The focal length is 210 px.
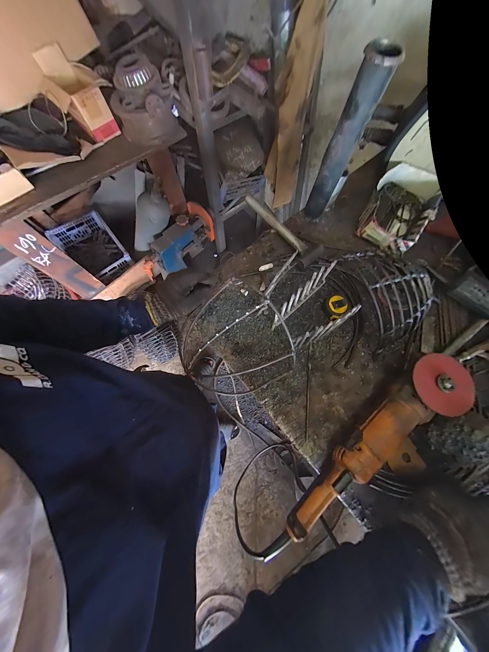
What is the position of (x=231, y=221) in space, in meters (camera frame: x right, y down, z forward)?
(-0.092, -0.726, 1.467)

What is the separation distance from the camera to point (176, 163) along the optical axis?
111.5cm

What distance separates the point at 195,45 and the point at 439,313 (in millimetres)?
999

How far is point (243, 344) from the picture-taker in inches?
18.06

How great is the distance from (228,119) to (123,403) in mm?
1168

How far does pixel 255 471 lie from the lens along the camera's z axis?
114.4cm

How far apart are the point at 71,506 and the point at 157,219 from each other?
119.6 cm

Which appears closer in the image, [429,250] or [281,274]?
[281,274]

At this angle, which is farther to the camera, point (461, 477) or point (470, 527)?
point (461, 477)

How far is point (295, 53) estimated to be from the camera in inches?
24.69

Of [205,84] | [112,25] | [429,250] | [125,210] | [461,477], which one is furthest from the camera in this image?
[125,210]

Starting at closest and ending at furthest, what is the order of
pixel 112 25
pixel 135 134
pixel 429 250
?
1. pixel 429 250
2. pixel 135 134
3. pixel 112 25

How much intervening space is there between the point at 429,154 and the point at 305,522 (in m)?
0.820

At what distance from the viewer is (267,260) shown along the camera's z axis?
0.530 metres

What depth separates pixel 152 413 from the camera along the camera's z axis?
0.286m

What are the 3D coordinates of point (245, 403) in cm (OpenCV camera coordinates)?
(0.8, 46.0, 125.1)

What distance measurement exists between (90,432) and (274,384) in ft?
1.024

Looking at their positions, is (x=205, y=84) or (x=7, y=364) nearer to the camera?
(x=7, y=364)

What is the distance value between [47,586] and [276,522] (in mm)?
1279

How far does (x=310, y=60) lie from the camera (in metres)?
0.635

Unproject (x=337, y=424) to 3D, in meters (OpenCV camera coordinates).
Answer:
(0.183, 0.195, 0.417)

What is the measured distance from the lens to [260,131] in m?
1.050

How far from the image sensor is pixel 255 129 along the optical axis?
1.055m
